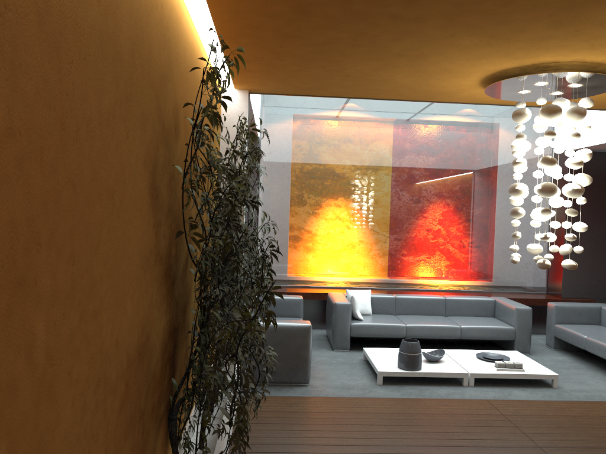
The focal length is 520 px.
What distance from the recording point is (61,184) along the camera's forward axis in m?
1.33

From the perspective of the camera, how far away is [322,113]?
8.71 m

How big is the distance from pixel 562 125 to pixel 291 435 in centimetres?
334

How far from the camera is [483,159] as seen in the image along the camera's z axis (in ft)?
29.1

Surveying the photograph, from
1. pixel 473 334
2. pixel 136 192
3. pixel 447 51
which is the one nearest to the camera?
pixel 136 192

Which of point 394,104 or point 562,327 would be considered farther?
point 394,104

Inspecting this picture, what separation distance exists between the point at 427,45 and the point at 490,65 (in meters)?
0.70

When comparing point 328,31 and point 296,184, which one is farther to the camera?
point 296,184

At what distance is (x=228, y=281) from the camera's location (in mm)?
3024

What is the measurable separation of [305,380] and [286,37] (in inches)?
141

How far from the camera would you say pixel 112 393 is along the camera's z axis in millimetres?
1819

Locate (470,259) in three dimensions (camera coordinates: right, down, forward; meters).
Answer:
(2.84, 0.56, 8.91)

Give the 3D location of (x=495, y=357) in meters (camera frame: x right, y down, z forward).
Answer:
(2.35, 1.60, 6.42)

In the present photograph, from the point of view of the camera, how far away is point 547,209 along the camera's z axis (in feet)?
13.2

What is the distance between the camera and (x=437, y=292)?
8661 millimetres

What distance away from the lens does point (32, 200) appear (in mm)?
1175

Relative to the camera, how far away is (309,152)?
872cm

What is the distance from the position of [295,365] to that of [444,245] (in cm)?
431

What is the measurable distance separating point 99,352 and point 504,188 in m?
8.37

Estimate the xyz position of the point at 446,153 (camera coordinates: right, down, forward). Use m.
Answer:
(2.42, -1.23, 8.84)

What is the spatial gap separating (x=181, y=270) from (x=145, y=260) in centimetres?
92

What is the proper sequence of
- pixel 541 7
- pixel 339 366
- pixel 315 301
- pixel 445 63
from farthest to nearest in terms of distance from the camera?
1. pixel 315 301
2. pixel 339 366
3. pixel 445 63
4. pixel 541 7

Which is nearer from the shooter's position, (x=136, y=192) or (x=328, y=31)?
(x=136, y=192)
